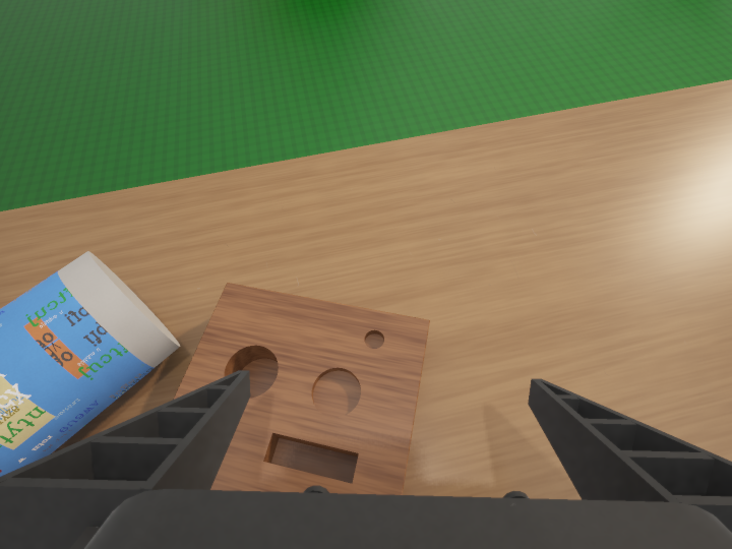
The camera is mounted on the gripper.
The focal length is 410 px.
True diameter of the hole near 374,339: 1.0 centimeters
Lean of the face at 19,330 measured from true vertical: 83 degrees
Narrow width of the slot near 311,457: 1.2 centimeters
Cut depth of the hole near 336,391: 0.5 centimeters
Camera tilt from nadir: 31 degrees
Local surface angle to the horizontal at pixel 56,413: 74 degrees
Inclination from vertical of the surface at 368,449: 90 degrees
